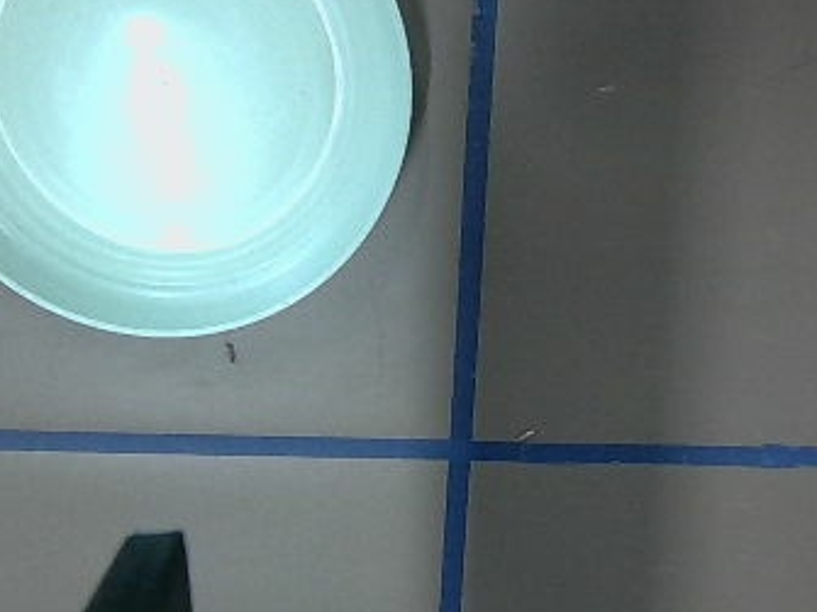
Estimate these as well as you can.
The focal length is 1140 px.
1. How much should the claw move across and up or down to aim at the plate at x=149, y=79? (Unit: centimeters) Answer in JSON. Use signs: + is left and down.
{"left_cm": 13.6, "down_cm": -5.5}
2. What's the approach-axis offset to the plate from the fingertips? (Unit: centimeters) Answer in JSON.
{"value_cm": 30.4}
